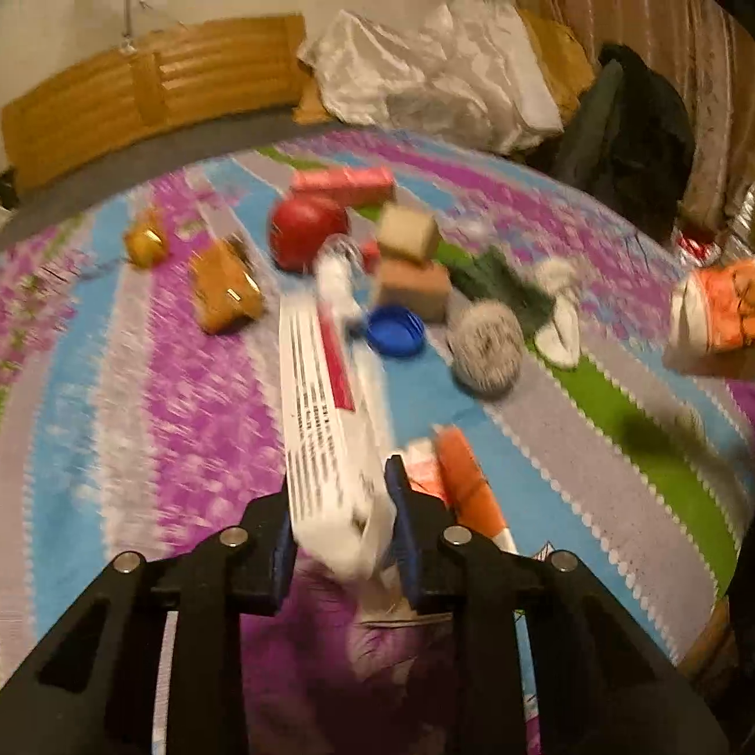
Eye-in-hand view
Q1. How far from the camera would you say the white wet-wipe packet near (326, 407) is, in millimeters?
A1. 108 mm

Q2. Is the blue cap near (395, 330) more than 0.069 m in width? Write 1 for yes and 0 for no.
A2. 0

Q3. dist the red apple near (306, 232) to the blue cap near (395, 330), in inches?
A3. 4.8 in

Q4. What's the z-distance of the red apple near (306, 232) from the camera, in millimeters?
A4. 279 mm

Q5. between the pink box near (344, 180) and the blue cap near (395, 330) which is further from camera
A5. The pink box

